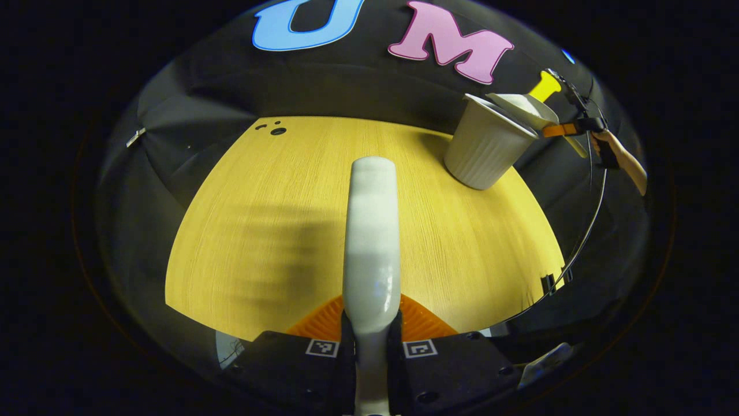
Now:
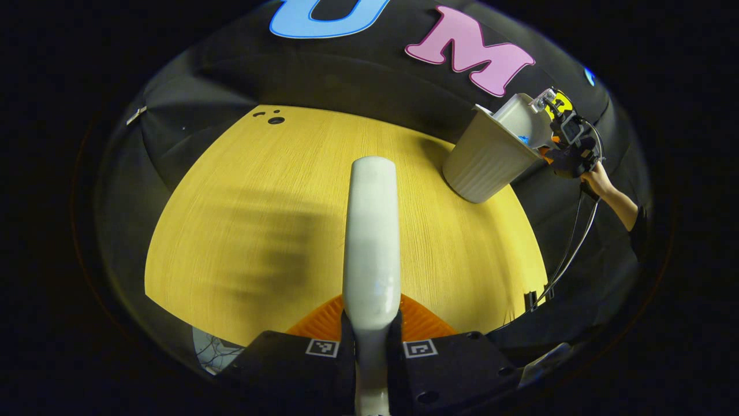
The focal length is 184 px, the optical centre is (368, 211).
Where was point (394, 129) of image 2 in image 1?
[393, 127]
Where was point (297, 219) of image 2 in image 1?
[307, 221]
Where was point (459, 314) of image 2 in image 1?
[473, 303]
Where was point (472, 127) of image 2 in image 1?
[466, 116]
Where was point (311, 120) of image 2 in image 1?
[311, 128]
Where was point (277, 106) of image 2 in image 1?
[278, 117]
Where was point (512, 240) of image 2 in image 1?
[523, 225]
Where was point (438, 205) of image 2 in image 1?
[443, 196]
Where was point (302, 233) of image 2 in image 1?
[311, 234]
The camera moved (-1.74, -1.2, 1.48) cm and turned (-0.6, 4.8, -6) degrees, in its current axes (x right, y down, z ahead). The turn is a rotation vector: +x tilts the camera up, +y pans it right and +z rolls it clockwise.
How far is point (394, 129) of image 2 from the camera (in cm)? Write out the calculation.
Match in image 1: (393, 127)
Lens distortion: too large to triangulate
Depth ≈ 59.1 cm
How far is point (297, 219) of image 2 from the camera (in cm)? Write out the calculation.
Match in image 1: (307, 221)
Lens distortion: small
With the camera's turn undone = (307, 221) rotated by (0.6, -4.8, 6) degrees = (289, 212)
Disparity in x = 289 − 297 = -8 px, too small to triangulate
Depth ≈ 30.6 cm
